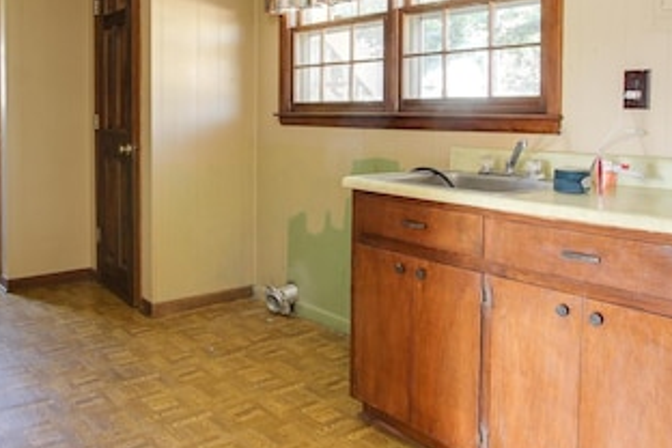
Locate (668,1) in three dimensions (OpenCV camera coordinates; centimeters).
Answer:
(109, -74, 217)

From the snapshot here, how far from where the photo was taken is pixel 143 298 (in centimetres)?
397

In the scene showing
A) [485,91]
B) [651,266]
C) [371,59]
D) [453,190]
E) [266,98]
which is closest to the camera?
[651,266]

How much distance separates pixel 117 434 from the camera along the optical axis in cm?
253

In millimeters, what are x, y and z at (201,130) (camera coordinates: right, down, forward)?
(-815, -572, 3919)

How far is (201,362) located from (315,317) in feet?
2.66

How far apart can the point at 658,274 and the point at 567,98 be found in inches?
38.3

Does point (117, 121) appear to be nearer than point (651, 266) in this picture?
No

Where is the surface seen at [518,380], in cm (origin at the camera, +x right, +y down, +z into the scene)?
(53, 45, 206)

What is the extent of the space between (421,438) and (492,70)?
57.8 inches

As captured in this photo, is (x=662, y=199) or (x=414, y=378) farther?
(x=414, y=378)

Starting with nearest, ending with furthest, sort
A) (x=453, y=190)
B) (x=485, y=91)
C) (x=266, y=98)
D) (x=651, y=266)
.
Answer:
(x=651, y=266), (x=453, y=190), (x=485, y=91), (x=266, y=98)

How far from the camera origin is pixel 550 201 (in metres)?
1.94

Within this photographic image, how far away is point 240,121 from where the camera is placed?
161 inches

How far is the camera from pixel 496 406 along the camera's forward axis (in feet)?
7.02

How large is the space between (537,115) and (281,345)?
1.71 meters

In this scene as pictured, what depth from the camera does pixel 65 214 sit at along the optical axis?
14.9ft

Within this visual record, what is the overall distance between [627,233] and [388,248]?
34.1 inches

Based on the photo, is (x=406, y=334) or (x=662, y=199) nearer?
(x=662, y=199)

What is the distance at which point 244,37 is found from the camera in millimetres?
4010

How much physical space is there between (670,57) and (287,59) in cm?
219

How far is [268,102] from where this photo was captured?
4.03 meters

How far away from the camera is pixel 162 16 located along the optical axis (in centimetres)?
365
